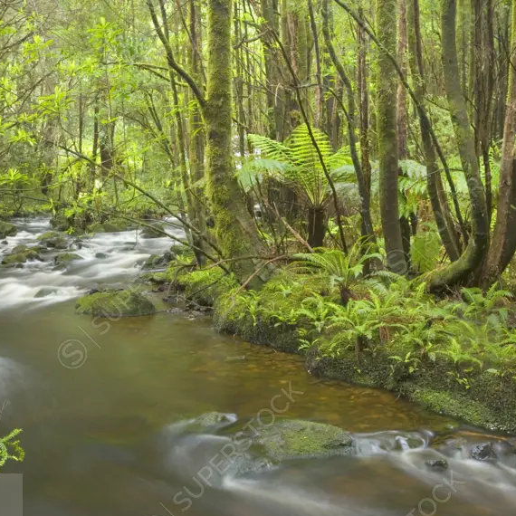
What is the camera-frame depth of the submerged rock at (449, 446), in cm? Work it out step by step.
Edge pixels: (431, 446), (466, 449)
Actual size across the line of sight ≈ 30.2 cm
Size in the image = √((466 − 431)² + (449 − 446)²) = 35 px
Focal length ≈ 580 px
Distance from the camera = focal length × actual size / size in the image = 580 × 30.2 / 35 = 500.5 cm
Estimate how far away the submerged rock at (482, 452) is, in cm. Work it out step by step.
Edge pixels: (469, 453), (496, 453)
Actual size across the line of sight ≈ 22.3 cm
Size in the image = 496 − 469 = 27 px
Distance from the camera = focal length × actual size / size in the image = 580 × 22.3 / 27 = 479.0 cm
